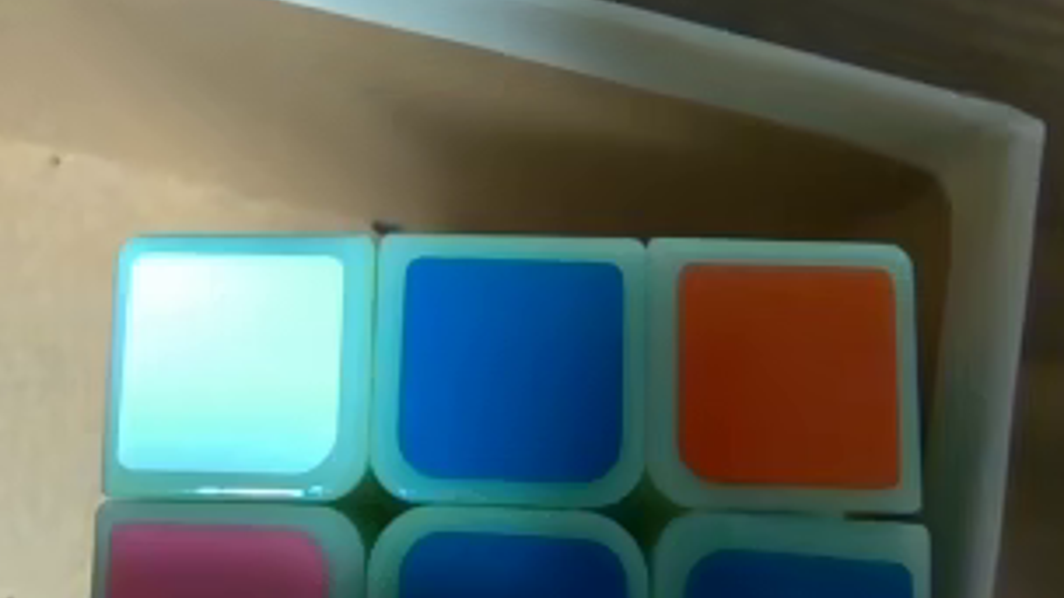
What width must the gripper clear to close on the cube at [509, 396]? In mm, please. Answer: 17 mm.
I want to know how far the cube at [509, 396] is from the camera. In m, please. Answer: 0.075 m.
